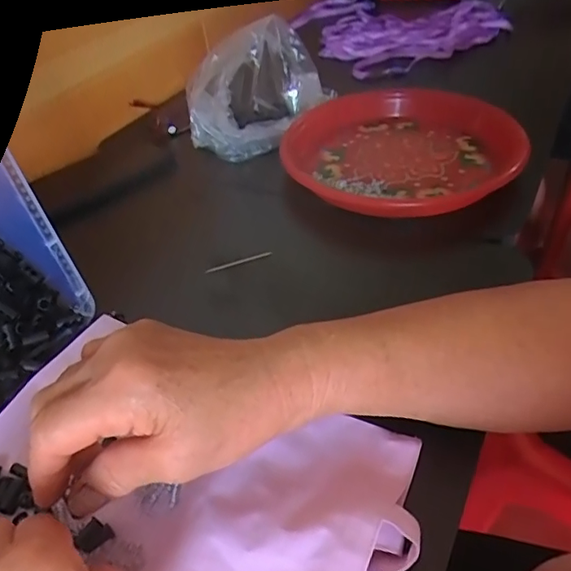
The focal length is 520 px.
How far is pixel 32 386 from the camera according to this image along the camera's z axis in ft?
1.100

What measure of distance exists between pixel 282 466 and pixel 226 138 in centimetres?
35.3

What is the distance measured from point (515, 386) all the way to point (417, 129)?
38.3cm

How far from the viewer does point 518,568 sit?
17.78 inches

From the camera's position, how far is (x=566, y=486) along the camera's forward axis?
573mm

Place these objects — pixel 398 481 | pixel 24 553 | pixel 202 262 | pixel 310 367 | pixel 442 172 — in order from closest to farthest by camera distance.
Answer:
1. pixel 24 553
2. pixel 310 367
3. pixel 398 481
4. pixel 442 172
5. pixel 202 262

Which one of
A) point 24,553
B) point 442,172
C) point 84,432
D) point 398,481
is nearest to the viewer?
point 24,553

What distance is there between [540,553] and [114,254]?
575 millimetres

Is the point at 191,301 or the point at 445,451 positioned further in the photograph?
the point at 191,301

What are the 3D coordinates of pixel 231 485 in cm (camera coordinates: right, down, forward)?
(-3.0, 10.9, 28.3)

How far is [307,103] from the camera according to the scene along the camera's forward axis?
58.5 centimetres

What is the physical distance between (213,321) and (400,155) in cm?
34.2

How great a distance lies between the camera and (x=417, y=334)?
27.4 cm

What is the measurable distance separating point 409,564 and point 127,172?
1.662 feet

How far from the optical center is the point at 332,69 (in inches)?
29.28

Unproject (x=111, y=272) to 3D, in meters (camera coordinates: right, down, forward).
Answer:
(-0.235, -0.017, 0.703)

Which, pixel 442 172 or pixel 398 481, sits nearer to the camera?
pixel 398 481

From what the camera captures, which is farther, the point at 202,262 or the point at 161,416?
the point at 202,262

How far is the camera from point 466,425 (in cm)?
29.1

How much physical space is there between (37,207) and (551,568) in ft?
1.492

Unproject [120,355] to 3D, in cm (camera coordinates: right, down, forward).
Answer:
(-6.8, 2.9, 21.5)

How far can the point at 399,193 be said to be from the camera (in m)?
0.493

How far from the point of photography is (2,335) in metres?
0.363
